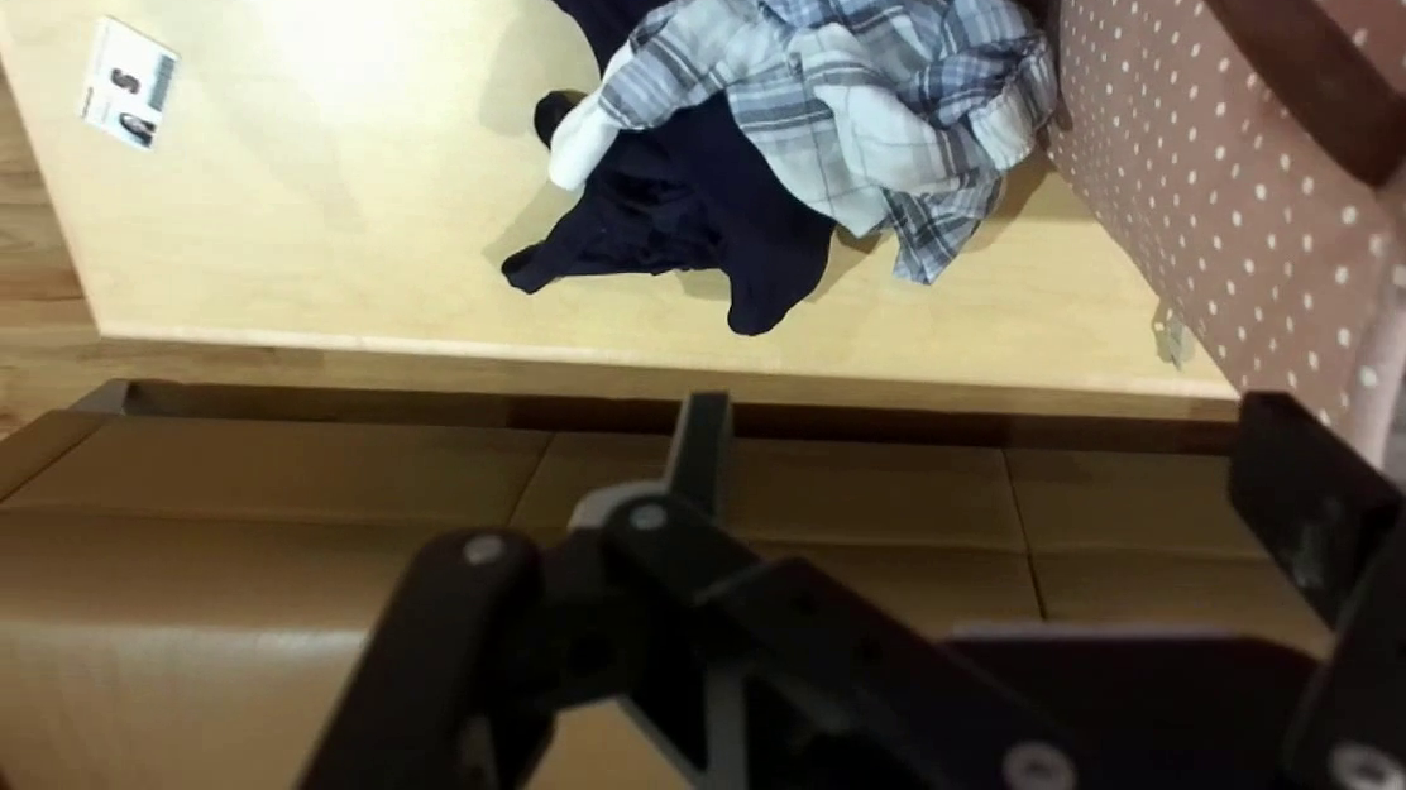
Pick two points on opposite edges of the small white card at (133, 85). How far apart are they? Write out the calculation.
Real size ≈ 5.7 cm
Opposite edges: (87, 73), (169, 95)
Size in pixels = √((169 - 87)² + (95 - 73)²) = 85 px
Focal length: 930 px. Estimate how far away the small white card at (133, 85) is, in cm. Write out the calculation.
Distance from the camera = focal length · real size / size in pixels = 930 · 5.7 / 85 = 62.4 cm
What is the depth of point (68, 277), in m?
1.229
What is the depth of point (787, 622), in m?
0.089
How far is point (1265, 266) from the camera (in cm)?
26.8
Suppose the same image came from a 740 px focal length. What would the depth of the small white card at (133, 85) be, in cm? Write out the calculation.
Distance from the camera = focal length · real size / size in pixels = 740 · 5.7 / 85 = 49.6 cm
